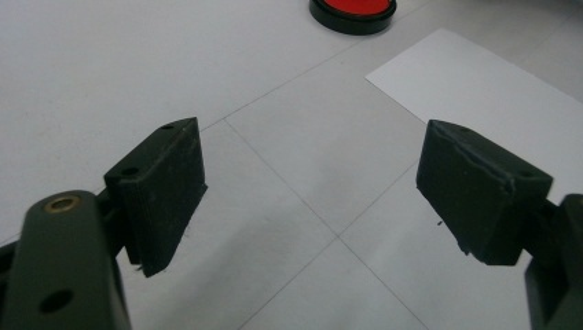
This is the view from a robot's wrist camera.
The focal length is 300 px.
> Point to the paper. Don't guess: give 'missing' if it isn't shown.
(495, 103)
